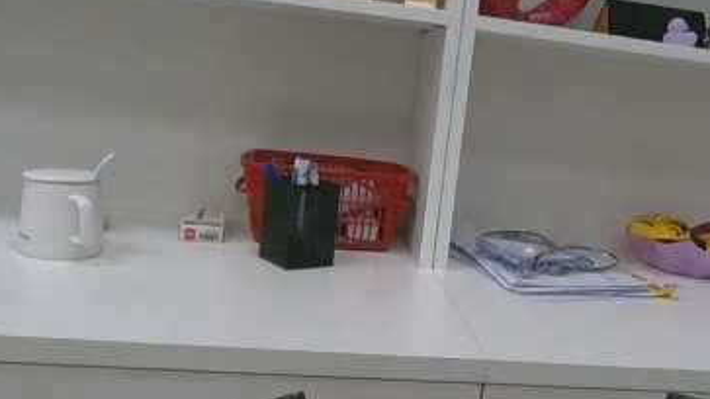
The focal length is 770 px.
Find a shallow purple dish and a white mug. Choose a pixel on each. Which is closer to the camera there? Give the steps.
Shallow purple dish: at (683, 257), depth ≈ 118.3 cm
White mug: at (61, 206), depth ≈ 87.0 cm
Depths: 87.0 < 118.3
Answer: white mug
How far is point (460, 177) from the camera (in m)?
1.279
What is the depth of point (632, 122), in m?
1.311
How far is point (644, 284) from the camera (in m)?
1.057
